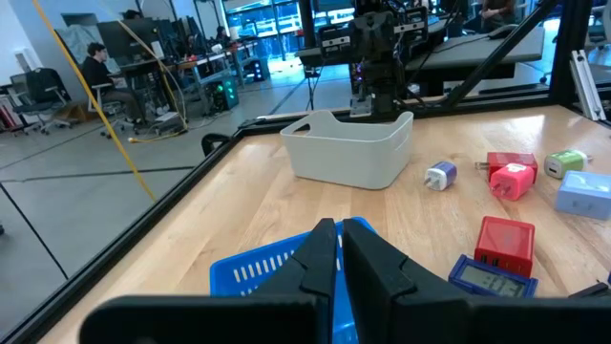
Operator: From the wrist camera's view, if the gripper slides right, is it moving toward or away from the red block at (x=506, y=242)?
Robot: Toward
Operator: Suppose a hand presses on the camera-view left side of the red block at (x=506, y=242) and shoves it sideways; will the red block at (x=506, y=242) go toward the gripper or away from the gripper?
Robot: Away from the gripper
